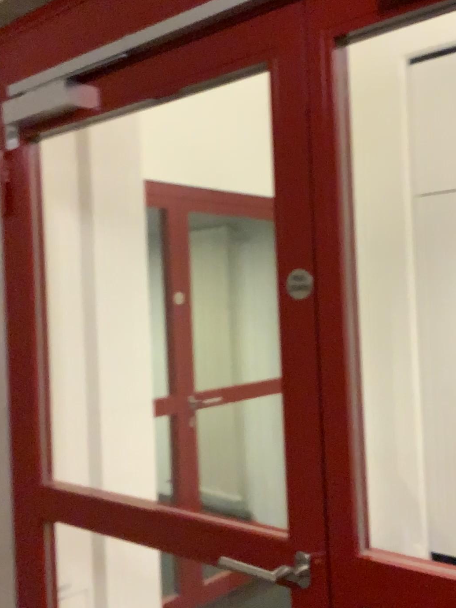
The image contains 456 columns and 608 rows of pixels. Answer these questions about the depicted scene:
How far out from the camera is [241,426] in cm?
472

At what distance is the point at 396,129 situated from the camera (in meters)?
4.14

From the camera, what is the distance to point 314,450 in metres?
1.36

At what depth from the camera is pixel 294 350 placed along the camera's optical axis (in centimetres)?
136

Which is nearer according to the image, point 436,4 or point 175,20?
point 436,4

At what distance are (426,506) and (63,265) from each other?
276cm

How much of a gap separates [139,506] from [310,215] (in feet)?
2.70

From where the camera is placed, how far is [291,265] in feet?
4.49

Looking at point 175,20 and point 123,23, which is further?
point 123,23

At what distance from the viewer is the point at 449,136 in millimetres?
3947

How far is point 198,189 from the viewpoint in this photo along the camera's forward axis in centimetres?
345

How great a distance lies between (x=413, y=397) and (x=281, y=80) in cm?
313

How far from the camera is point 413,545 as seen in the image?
13.9 ft

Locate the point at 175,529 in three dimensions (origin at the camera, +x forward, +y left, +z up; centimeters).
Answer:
(160, 12, -50)

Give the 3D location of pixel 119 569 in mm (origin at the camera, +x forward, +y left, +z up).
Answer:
(2509, 378, -924)

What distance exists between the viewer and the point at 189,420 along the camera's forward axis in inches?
120

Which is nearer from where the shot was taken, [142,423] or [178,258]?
[142,423]

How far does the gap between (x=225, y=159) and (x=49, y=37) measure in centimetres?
224

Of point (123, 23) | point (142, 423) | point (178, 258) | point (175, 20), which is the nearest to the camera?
point (175, 20)

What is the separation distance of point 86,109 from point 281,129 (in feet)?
1.97

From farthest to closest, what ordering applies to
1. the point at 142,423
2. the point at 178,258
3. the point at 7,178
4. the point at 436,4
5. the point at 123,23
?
1. the point at 178,258
2. the point at 142,423
3. the point at 7,178
4. the point at 123,23
5. the point at 436,4

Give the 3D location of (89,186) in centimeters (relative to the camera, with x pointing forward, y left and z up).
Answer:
(249, 48, 41)

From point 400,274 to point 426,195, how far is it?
1.58ft
